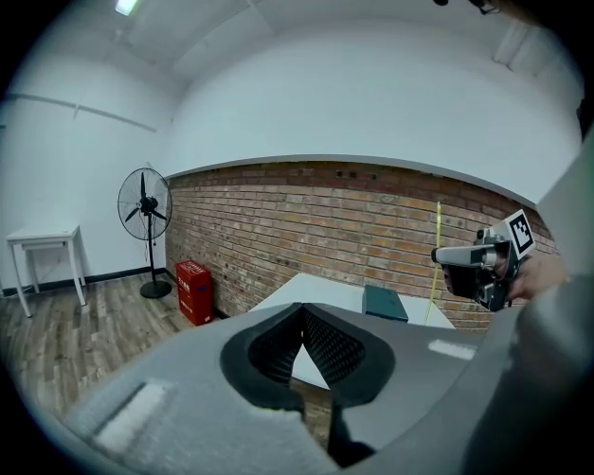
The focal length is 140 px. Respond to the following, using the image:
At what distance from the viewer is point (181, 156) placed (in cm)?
119.1

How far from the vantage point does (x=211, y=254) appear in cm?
120.8

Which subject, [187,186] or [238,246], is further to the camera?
[187,186]

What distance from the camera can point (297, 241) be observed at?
2.876 feet

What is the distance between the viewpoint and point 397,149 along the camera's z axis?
51.9 centimetres

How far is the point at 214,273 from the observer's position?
1214 millimetres

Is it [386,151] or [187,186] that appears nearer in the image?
[386,151]

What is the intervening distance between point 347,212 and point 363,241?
0.18 metres

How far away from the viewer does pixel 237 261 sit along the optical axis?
1.08 metres

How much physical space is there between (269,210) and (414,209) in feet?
2.85

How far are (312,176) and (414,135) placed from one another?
595 mm

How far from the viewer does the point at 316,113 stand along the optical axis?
645 mm

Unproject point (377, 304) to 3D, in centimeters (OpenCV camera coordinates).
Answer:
(29.5, 24.7, 45.8)

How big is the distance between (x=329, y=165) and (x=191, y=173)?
1.50 m

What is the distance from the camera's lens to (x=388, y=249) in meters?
0.69

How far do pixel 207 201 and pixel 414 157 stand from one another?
156.6cm

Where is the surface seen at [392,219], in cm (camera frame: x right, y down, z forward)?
(50.6, -9.2, 67.1)

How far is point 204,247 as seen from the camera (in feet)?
4.11

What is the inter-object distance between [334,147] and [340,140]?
4.6cm

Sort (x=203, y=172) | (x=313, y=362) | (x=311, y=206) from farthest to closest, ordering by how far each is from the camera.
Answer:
(x=203, y=172), (x=311, y=206), (x=313, y=362)

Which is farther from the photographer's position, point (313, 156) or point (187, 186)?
point (187, 186)

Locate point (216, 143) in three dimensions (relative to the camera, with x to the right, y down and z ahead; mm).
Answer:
(-658, -769, 950)

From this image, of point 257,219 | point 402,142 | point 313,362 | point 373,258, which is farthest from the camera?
point 257,219
